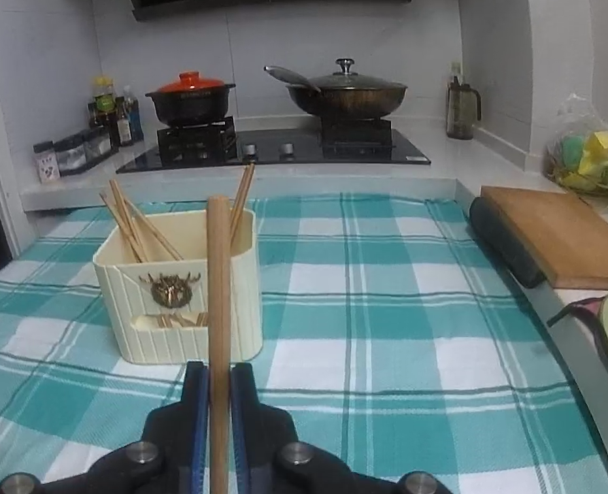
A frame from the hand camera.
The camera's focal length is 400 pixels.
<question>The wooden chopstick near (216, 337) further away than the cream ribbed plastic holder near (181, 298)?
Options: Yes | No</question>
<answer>No</answer>
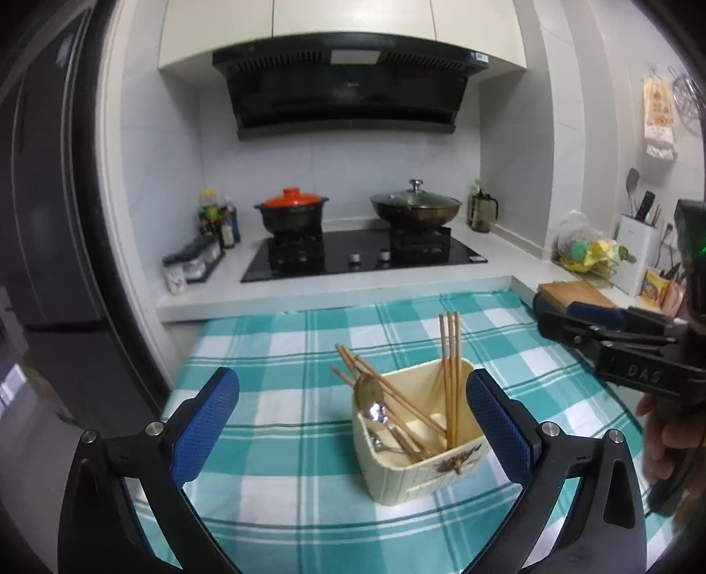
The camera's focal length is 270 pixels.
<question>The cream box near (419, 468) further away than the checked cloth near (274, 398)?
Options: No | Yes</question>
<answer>No</answer>
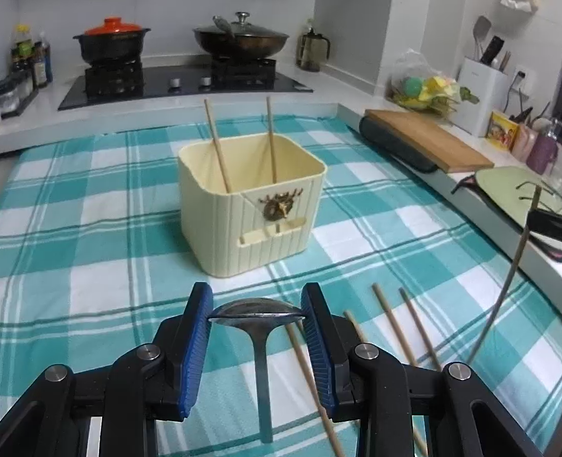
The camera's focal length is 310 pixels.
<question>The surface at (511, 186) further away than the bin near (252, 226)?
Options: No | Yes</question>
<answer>Yes</answer>
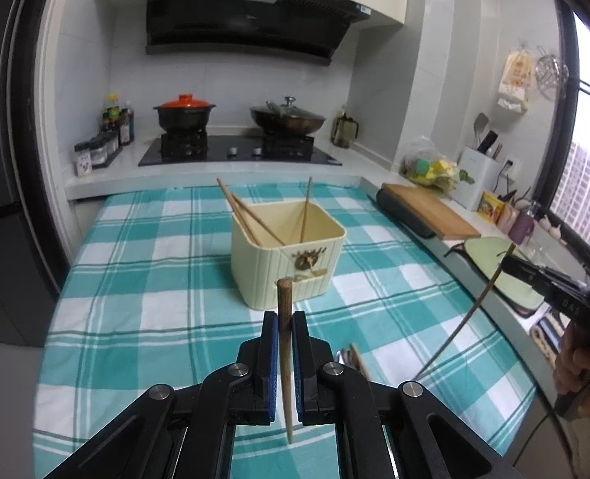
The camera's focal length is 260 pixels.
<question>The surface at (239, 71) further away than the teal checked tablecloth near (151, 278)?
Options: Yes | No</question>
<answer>Yes</answer>
